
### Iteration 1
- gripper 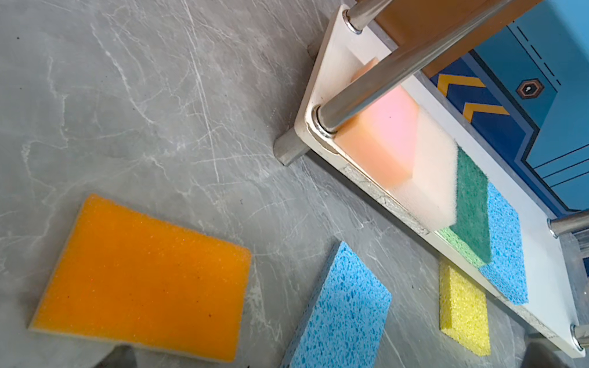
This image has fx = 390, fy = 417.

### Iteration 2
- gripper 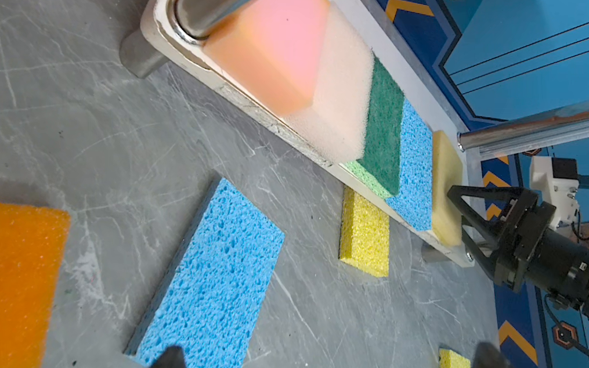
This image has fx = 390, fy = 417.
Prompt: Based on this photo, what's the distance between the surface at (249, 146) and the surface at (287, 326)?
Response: 14.5 centimeters

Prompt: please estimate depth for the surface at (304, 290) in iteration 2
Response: 36.2 centimeters

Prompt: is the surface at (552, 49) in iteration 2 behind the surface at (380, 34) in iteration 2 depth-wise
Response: Yes

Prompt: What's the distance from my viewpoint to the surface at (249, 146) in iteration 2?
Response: 34.2 centimeters

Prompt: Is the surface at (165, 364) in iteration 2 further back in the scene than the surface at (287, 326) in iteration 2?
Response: No

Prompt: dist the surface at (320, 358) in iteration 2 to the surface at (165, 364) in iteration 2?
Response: 29.7 centimeters

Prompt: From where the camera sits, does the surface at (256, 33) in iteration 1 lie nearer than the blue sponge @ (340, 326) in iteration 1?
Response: No

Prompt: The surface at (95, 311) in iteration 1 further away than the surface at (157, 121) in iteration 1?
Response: No

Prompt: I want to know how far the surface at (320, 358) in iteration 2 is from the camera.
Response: 36.3 centimeters

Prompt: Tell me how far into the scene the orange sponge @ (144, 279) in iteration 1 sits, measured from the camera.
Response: 25.0 centimeters

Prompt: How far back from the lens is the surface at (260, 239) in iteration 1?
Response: 33.3 centimeters

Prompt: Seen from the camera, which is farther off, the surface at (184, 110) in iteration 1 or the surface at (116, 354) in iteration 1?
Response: The surface at (184, 110) in iteration 1

